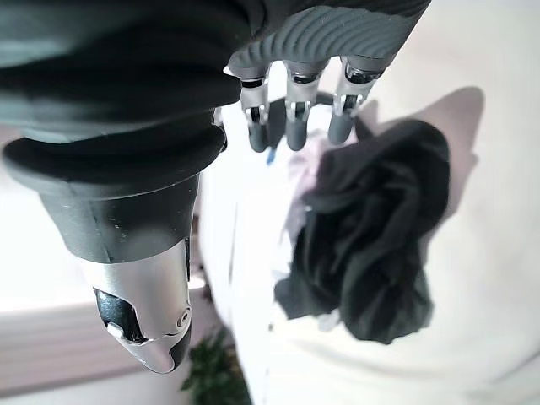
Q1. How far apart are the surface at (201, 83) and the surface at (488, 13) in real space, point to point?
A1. 36.9 cm

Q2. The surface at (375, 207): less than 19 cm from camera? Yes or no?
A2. no

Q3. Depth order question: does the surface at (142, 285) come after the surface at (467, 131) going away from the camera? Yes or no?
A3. no

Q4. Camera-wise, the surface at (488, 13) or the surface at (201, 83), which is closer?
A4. the surface at (201, 83)

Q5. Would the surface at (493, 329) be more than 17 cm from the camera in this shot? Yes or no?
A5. yes

